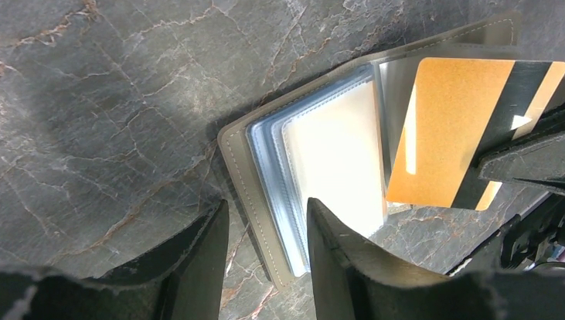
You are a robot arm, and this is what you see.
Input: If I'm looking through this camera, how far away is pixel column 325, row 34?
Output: I'd estimate 5.8 inches.
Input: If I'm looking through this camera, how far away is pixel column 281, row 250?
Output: I'd estimate 6.8 inches.
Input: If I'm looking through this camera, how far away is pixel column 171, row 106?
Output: I'd estimate 4.9 inches.
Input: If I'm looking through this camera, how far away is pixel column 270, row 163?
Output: I'd estimate 5.6 inches.
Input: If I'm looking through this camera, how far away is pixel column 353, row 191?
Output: I'd estimate 6.9 inches.
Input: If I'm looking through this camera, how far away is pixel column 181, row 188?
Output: I'd estimate 5.4 inches.
